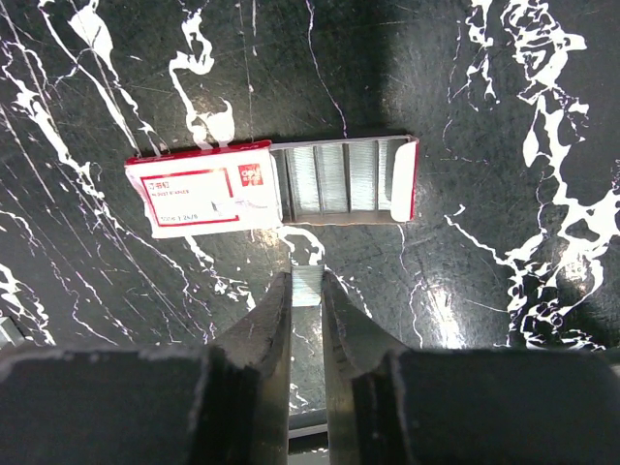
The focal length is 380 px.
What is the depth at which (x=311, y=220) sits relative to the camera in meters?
0.185

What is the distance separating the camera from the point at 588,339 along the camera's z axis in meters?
0.221

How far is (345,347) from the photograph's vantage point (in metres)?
0.078

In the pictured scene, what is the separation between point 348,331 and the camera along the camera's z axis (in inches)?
3.50

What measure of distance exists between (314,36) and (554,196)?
13.2 cm

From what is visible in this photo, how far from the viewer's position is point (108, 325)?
0.782 feet

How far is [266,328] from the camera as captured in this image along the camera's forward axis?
9.1 cm

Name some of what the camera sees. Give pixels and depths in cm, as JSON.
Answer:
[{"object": "small flat red-and-white cardboard box", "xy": [204, 194], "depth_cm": 17.5}]

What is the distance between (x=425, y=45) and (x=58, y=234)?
20.7cm

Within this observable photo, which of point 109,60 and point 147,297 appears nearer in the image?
point 109,60

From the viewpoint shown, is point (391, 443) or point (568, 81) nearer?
point (391, 443)

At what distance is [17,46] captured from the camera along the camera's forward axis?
159mm

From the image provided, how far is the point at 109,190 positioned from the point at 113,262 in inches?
1.77

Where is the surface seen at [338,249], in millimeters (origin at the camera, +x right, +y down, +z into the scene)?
(13, 7, 200)

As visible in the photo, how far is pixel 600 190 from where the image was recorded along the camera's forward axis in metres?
0.175

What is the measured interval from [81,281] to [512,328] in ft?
0.835

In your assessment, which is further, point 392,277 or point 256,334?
point 392,277

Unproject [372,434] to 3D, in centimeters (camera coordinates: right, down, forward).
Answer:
(0.8, 2.5, 4.8)
